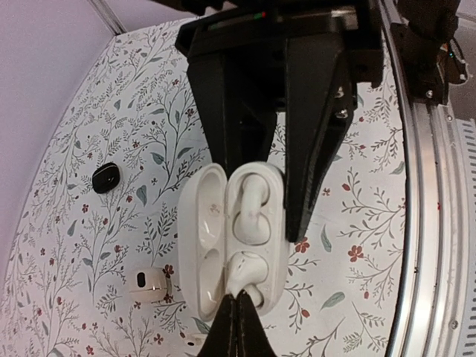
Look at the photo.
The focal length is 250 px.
<question>Where is the charging case at [210, 198] left-right relative to the gripper fingers, and how far? Give it in cm.</question>
<answer>1.0 left</answer>
<question>For a student exercise: find the displacement, in the gripper frame, from the fingertips to the white earbud at [251, 228]. Give it in cm.</question>
<answer>0.5 right, then 2.9 up, then 1.3 forward</answer>
<question>Is the charging case at [210, 198] beyond where the jaws end up after a 3.6 cm advance along their pointing direction? (Y/N)</question>
<answer>N.</answer>
<question>Hand frame: the charging case at [210, 198]'s up/down offset from the tool axis? Give it in cm.</question>
<answer>3.8 up</answer>
